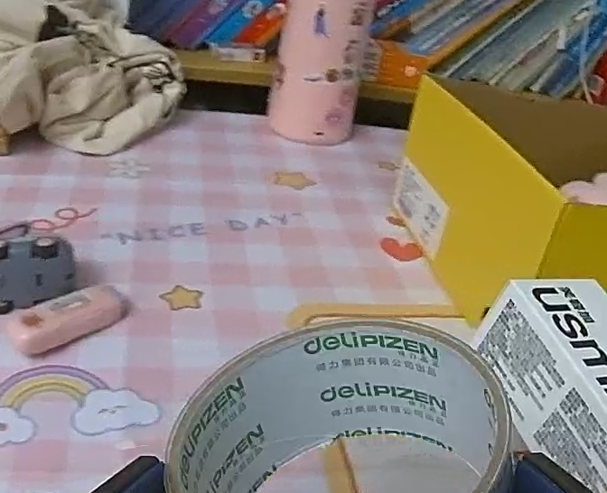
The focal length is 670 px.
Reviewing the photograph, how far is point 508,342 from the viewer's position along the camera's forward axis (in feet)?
0.816

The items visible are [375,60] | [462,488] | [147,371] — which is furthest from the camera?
[375,60]

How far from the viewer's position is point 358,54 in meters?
0.643

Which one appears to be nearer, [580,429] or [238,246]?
[580,429]

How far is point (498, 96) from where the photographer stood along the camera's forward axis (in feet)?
1.761

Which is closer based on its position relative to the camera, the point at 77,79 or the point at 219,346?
the point at 219,346

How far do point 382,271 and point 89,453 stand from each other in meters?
0.256

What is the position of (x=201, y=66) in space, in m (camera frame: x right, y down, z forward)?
(-0.111, -0.196, 0.711)

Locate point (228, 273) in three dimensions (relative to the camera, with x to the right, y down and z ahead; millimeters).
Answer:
(-50, 18, 451)

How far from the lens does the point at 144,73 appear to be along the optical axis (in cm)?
63.5

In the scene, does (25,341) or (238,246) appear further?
(238,246)

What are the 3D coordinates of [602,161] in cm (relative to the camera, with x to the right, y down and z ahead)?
(27.9, -8.5, 59.1)

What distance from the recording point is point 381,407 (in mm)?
175

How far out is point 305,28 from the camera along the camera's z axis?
24.37 inches

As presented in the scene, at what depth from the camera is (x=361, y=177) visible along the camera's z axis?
2.039 ft

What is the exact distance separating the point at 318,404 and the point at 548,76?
0.797m

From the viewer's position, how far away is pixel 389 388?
0.172 m

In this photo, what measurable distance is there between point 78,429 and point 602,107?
50.8cm

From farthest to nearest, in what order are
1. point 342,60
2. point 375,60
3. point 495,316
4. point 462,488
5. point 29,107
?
point 375,60, point 342,60, point 29,107, point 462,488, point 495,316

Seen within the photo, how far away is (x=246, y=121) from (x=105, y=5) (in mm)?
192

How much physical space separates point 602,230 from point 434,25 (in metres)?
0.513

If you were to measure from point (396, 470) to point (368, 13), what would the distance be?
45.4 cm

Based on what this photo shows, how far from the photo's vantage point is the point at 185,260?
0.458 m
